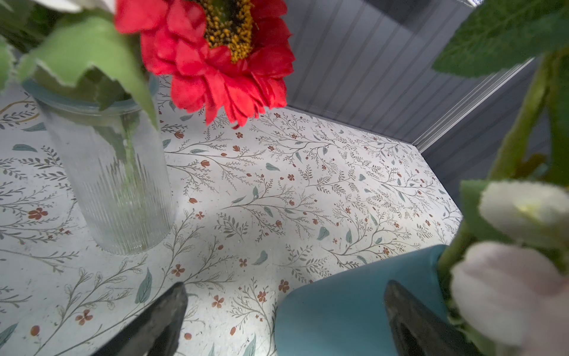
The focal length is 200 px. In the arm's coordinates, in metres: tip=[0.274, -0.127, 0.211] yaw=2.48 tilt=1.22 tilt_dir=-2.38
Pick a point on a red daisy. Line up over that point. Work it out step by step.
Red daisy: pixel (221, 56)
Where the gripper would land: (218, 338)
Offset right in the image ~ -0.051 m
Offset up in the image ~ 0.068 m
Image right, in the arm's axes = (cos(yaw), sin(yaw)) = (cos(2.48), sin(2.48)) = (-0.789, 0.614)
Image up, in the arm's axes = (-sin(yaw), cos(yaw)) = (-0.614, -0.789)
Move = offset right * image right + offset up * image up = -0.051 * (-0.789, 0.614) + 0.068 * (-0.614, -0.789) = (-0.002, -0.085) m
Goal = tip + move = (0.274, -0.127) + (-0.002, -0.085) = (0.272, -0.212) m
Distance to move = sqrt((-0.002)**2 + (-0.085)**2) = 0.085 m
Lined up already (within 0.02 m)? 0.085 >= 0.02, so no
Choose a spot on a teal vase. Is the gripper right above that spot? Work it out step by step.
Teal vase: pixel (338, 314)
Where the gripper would land: (218, 338)
Offset right in the image ~ 0.075 m
Offset up in the image ~ 0.005 m
Image right, in the arm's axes = (cos(yaw), sin(yaw)) = (cos(2.48), sin(2.48)) = (-0.789, 0.614)
Image up, in the arm's axes = (-sin(yaw), cos(yaw)) = (-0.614, -0.789)
Move = offset right * image right + offset up * image up = 0.075 * (-0.789, 0.614) + 0.005 * (-0.614, -0.789) = (-0.062, 0.042) m
Goal = tip + move = (0.274, -0.127) + (-0.062, 0.042) = (0.212, -0.085) m
Distance to move = sqrt((-0.062)**2 + 0.042**2) = 0.075 m
Lined up (within 0.02 m)? 0.075 >= 0.02, so no
